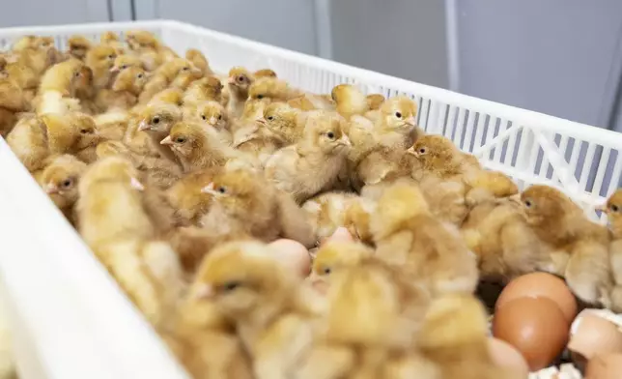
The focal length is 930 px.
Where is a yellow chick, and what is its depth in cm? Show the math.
Pixel: (571, 242)
Edges: (534, 185), (609, 306)
Apparent size = sqrt((609 - 534)^2 + (306 - 185)^2) = 142 px
Physical size ≈ 8.3 cm
Depth = focal length * physical size / apparent size = 930 * 8.3 / 142 = 54.4 cm
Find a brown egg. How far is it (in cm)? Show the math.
Pixel: (541, 290)
Edges: (503, 288), (576, 300)
Apparent size = sqrt((576 - 503)^2 + (300 - 288)^2) = 74 px
Physical size ≈ 4.1 cm
Depth = focal length * physical size / apparent size = 930 * 4.1 / 74 = 51.5 cm
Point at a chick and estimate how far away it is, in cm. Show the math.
Pixel: (127, 238)
Edges: (93, 164), (164, 327)
Apparent size = sqrt((164 - 93)^2 + (327 - 164)^2) = 178 px
Physical size ≈ 9.3 cm
Depth = focal length * physical size / apparent size = 930 * 9.3 / 178 = 48.6 cm
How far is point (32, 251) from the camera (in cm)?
41.6
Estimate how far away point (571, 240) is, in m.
0.541
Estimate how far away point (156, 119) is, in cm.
66.2
